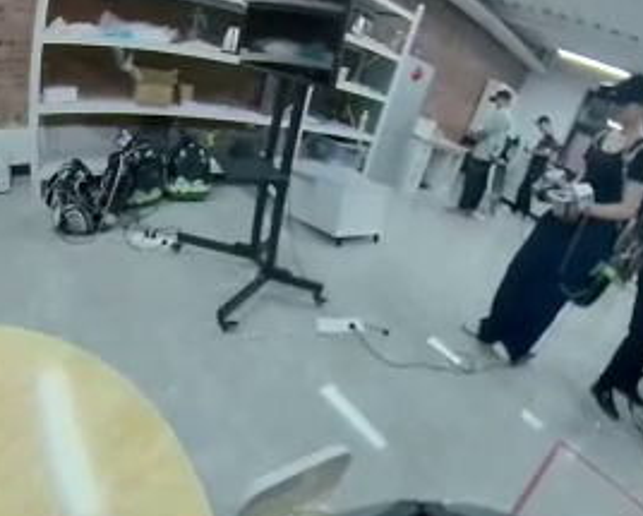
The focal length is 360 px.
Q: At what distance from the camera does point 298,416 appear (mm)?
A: The depth is 1209 millimetres.
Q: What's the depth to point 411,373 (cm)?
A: Maybe 151.9 centimetres.
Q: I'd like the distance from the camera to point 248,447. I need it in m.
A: Approximately 1.063 metres.
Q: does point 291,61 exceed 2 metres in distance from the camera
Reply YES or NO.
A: NO
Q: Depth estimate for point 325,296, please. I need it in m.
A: It's roughly 1.943 metres from the lens.
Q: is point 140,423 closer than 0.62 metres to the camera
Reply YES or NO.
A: YES
